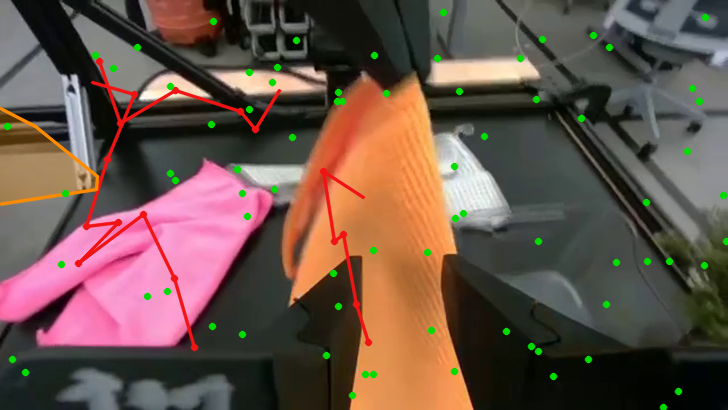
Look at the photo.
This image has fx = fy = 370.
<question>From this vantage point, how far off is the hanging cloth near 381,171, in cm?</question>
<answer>10.9cm</answer>
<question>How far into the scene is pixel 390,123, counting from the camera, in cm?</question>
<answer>10.3cm</answer>
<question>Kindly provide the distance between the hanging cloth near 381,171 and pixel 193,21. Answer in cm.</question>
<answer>274.7cm</answer>
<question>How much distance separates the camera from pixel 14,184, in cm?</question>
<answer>50.2cm</answer>
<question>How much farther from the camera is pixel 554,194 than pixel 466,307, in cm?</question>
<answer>42.0cm</answer>
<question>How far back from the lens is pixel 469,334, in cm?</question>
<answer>8.3cm</answer>
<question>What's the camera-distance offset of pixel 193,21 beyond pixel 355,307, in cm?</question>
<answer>224.5cm</answer>
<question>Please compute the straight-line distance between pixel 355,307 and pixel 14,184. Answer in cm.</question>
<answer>63.9cm</answer>
